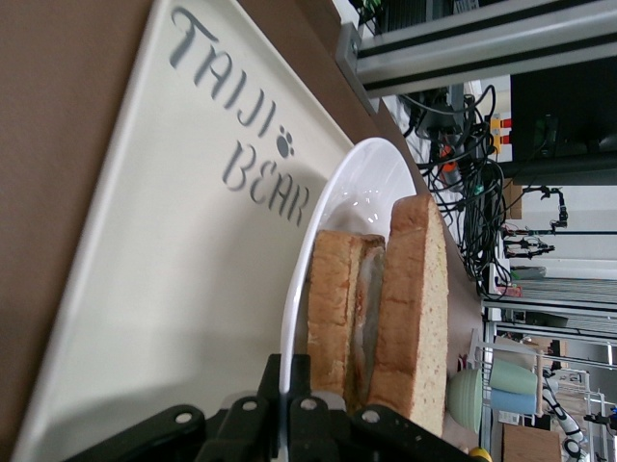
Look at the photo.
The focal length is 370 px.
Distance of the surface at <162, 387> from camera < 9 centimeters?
No.
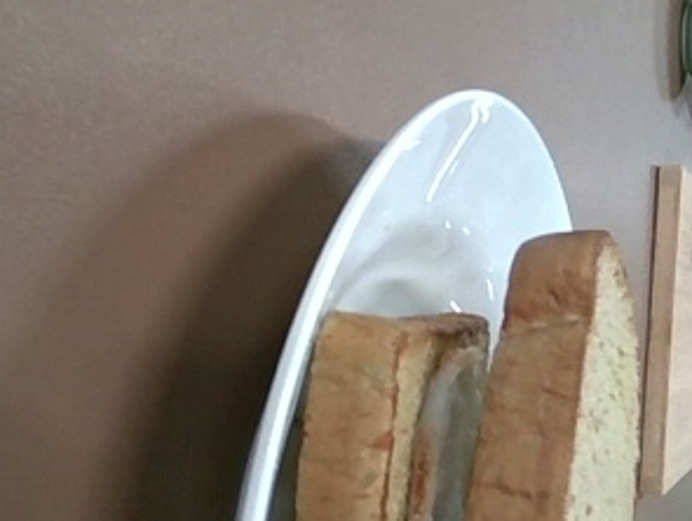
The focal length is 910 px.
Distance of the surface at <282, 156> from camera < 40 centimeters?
Yes.
